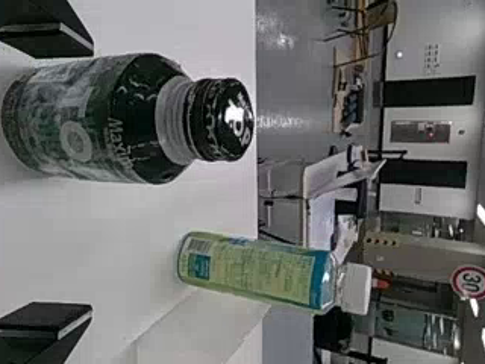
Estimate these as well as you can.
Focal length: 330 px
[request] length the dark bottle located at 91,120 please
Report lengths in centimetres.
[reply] Around 13.5 cm, longest side.
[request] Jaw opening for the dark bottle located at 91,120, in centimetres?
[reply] 6.0 cm wide.
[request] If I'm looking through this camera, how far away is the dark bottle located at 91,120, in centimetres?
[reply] That's 14.6 cm.
